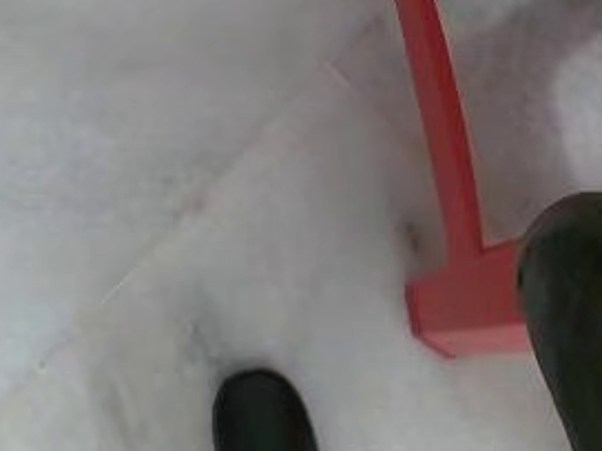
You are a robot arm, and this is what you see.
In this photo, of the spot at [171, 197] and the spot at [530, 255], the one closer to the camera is the spot at [530, 255].
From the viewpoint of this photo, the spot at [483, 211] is 682 millimetres away.
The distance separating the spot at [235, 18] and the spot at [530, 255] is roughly 593 millimetres.
